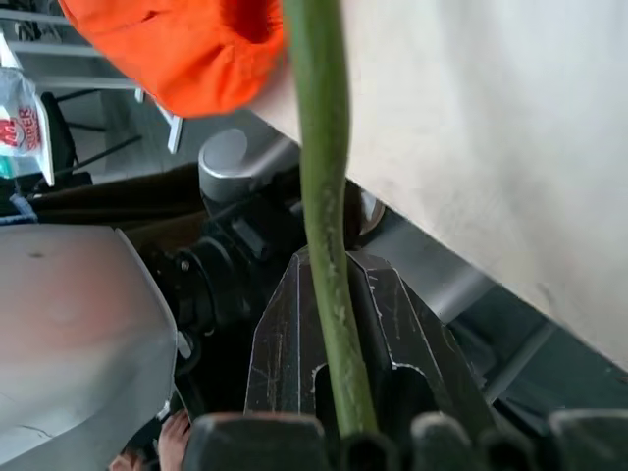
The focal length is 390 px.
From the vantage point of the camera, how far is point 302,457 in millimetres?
44

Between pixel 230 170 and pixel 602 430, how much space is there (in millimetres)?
384

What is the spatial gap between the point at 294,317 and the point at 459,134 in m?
0.11

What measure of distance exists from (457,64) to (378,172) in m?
0.05

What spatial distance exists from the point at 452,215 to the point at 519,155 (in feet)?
0.10

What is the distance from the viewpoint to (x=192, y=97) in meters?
0.20

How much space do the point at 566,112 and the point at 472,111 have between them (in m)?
0.03

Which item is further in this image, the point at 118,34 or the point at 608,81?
the point at 118,34

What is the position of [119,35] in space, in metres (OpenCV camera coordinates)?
(-0.109, -0.113, 0.219)

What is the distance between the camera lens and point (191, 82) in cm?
19.5

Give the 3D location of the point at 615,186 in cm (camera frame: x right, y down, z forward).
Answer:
(8.8, -1.3, 11.0)

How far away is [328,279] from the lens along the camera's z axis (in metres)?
0.07

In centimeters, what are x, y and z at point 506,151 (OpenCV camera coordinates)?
(6.7, -2.8, 13.0)

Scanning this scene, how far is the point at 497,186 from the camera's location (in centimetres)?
13.4

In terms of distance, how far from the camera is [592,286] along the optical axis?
12.0cm

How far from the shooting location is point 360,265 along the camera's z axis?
0.07 metres

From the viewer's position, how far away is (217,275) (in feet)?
0.99

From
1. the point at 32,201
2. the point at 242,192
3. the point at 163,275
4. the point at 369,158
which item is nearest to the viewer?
the point at 369,158

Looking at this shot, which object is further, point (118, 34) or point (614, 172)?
point (118, 34)

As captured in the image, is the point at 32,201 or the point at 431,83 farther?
the point at 32,201

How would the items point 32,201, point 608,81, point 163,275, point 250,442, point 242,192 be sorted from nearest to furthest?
point 250,442, point 608,81, point 163,275, point 242,192, point 32,201

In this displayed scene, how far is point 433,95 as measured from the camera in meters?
0.14

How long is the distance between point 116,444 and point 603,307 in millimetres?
244
